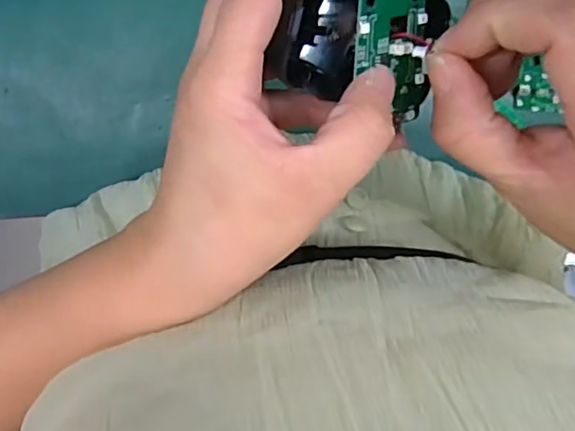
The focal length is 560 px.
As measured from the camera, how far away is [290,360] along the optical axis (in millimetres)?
178

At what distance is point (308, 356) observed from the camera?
0.590ft

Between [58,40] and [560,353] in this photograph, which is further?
[58,40]

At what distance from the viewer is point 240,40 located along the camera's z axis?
0.170 m

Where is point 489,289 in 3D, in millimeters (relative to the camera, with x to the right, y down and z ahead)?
(65, 23, 216)

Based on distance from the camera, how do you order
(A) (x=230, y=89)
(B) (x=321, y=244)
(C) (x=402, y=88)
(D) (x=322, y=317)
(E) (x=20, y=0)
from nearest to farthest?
(A) (x=230, y=89) → (D) (x=322, y=317) → (C) (x=402, y=88) → (B) (x=321, y=244) → (E) (x=20, y=0)

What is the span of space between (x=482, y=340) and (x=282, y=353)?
0.192 feet

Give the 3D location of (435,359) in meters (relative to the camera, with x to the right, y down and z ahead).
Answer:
(0.040, 0.040, 0.182)

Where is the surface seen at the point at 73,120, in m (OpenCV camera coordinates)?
(-0.198, -0.087, 0.481)

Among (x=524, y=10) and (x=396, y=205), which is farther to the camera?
(x=396, y=205)

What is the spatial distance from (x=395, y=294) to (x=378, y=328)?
0.018 m

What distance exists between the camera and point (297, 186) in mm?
183

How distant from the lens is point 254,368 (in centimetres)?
17.5

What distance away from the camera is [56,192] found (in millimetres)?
494

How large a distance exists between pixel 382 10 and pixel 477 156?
0.058 meters

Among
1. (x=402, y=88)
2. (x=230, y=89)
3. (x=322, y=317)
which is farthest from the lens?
(x=402, y=88)

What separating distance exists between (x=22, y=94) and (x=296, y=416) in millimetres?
424

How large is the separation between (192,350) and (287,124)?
0.313ft

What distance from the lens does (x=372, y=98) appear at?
18.9cm

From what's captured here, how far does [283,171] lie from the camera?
0.181 m

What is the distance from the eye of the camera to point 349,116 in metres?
0.184

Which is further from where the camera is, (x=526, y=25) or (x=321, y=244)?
(x=321, y=244)
